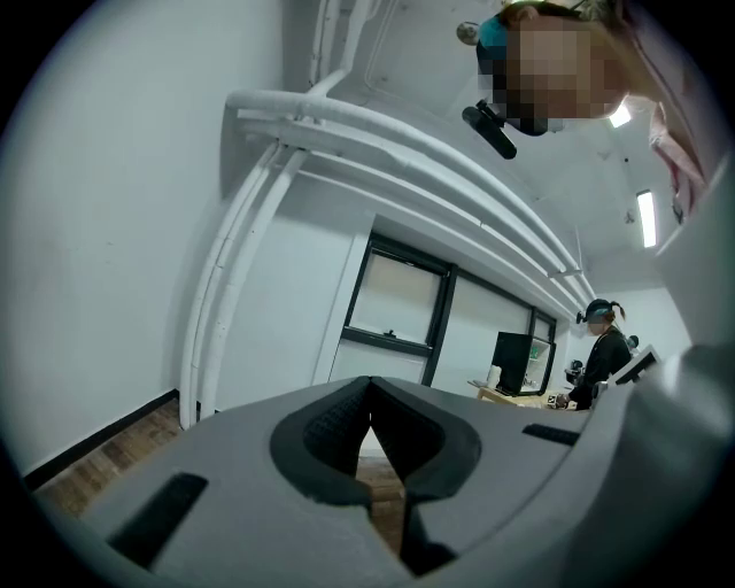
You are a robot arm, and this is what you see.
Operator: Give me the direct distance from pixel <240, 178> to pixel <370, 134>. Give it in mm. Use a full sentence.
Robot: The estimated distance from pixel <370, 134> to pixel <240, 178> is 989mm.
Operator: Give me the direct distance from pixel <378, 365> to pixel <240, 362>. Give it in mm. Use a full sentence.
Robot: The estimated distance from pixel <240, 362> to pixel <378, 365> is 1071mm.
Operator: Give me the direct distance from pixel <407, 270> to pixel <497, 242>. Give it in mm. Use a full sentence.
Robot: The estimated distance from pixel <497, 242> to pixel <407, 270> is 933mm.
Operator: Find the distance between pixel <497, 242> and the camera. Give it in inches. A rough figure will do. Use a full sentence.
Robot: In this image, the depth of pixel <497, 242> is roughly 55in.
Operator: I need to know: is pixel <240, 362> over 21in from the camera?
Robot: yes
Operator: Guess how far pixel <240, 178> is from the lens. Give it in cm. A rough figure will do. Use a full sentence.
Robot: Seen from the camera, pixel <240, 178> lies at a depth of 98cm.
